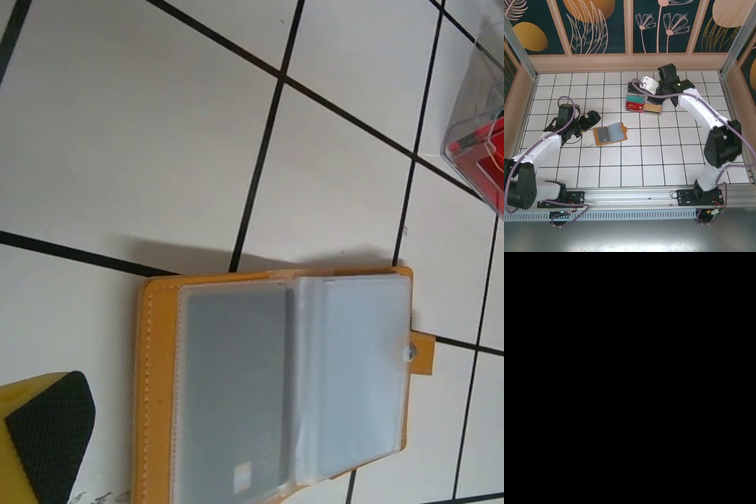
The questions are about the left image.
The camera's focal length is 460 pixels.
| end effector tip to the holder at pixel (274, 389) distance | 4 inches. |
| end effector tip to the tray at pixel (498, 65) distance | 12 inches. |
